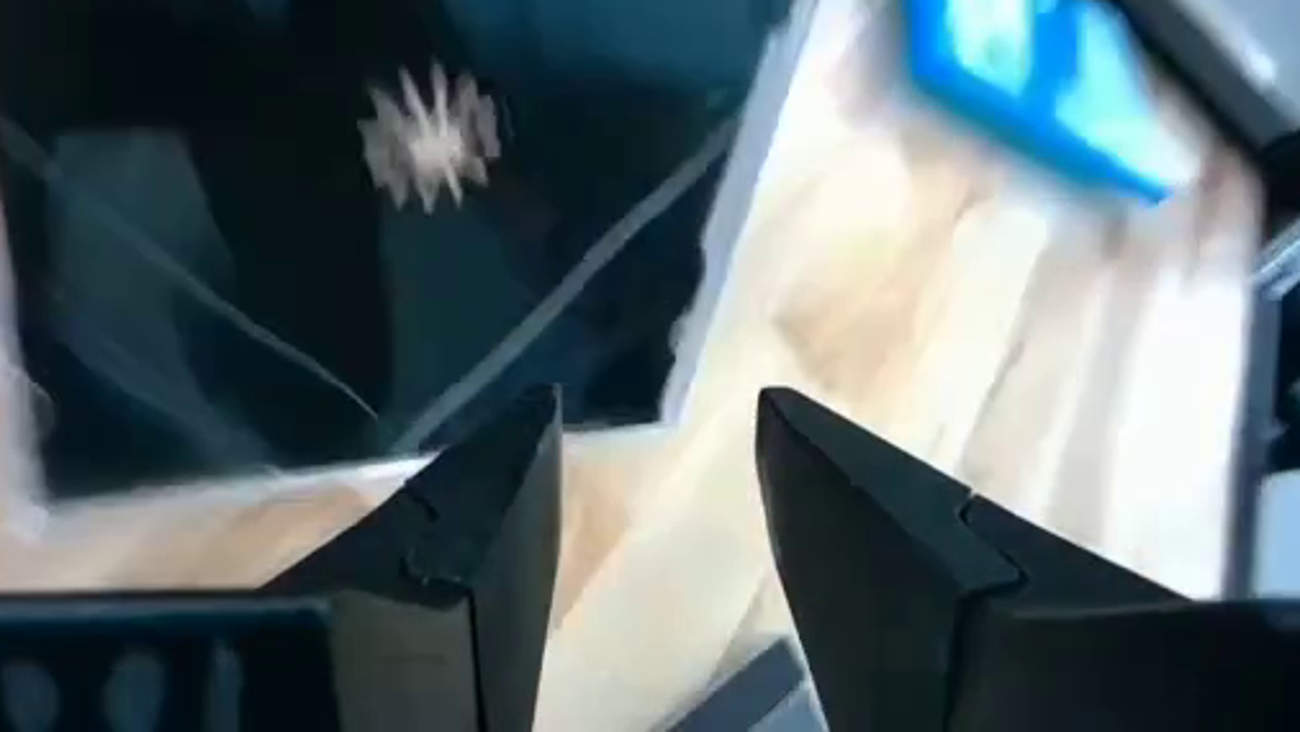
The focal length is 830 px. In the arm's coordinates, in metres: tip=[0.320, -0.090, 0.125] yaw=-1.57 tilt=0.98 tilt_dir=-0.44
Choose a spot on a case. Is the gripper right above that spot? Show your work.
Case: at (353, 193)
Spot straight below the gripper: (362, 563)
Offset right in the picture: about -0.038 m
Offset up in the picture: about 0.041 m
Picture right, in the arm's axes = (cos(yaw), sin(yaw)) = (cos(-1.57), sin(-1.57)) = (0.001, -1.000)
Picture up, in the arm's axes = (-sin(yaw), cos(yaw)) = (1.000, 0.001)
Move = offset right * picture right + offset up * picture up = -0.038 * (0.001, -1.000) + 0.041 * (1.000, 0.001) = (0.041, 0.038) m
New position = tip + move = (0.320, -0.090) + (0.041, 0.038) = (0.361, -0.052) m
Distance to move = sqrt(0.041^2 + 0.038^2) = 0.056 m
Lined up (within 0.02 m)? 0.056 >= 0.02, so no
